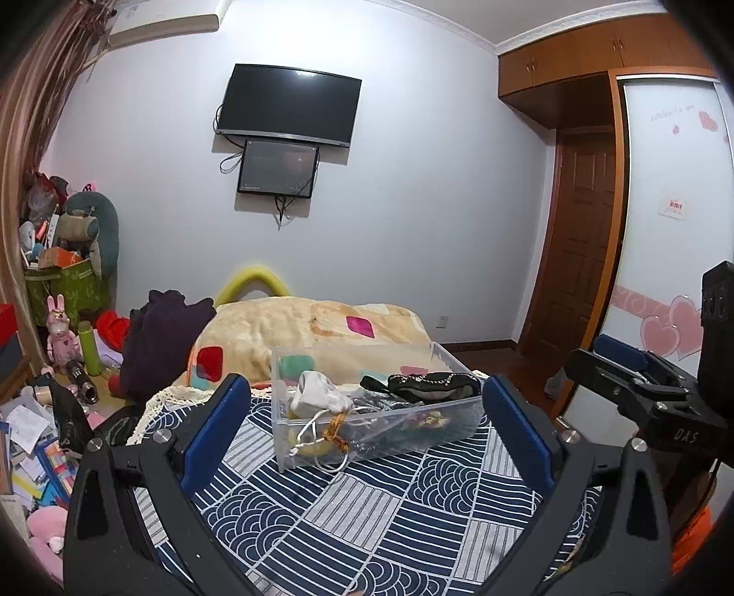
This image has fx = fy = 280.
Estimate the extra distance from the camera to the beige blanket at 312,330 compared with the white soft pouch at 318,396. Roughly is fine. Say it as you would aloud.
fifty centimetres

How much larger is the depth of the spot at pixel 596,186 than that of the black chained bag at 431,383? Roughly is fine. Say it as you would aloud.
one hundred fourteen centimetres

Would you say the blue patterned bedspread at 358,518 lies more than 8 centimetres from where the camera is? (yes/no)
yes

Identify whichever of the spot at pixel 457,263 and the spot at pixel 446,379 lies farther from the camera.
the spot at pixel 457,263

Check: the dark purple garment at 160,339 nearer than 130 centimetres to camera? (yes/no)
yes

